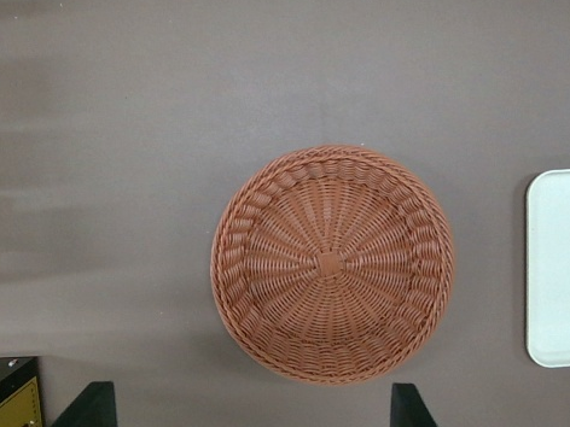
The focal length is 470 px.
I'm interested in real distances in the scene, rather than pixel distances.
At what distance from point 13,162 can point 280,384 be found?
45.1cm

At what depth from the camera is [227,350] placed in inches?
24.31

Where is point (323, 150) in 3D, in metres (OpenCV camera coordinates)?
(0.044, -0.073, 0.546)

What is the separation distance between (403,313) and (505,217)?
0.184 meters

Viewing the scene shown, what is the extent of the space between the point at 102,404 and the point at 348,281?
1.588ft

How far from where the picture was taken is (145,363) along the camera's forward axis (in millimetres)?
619

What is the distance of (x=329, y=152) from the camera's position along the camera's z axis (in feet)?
1.795

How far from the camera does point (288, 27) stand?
595 millimetres

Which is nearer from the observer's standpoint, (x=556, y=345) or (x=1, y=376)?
(x=1, y=376)

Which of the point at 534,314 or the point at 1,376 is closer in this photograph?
the point at 1,376

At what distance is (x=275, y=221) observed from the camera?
0.594 m

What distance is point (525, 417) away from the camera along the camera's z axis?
2.047ft

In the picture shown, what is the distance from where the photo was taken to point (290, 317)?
0.602 metres

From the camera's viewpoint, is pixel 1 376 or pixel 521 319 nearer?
pixel 1 376

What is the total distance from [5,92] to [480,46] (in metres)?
0.599

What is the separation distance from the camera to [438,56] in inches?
23.51

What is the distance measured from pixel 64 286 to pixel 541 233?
0.630 m

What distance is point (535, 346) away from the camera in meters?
0.615

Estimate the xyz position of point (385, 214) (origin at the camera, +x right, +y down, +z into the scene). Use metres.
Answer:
(0.128, 0.001, 0.595)

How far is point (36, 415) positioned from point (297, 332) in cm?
36.0

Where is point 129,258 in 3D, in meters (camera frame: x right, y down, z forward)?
(-0.202, 0.060, 0.610)
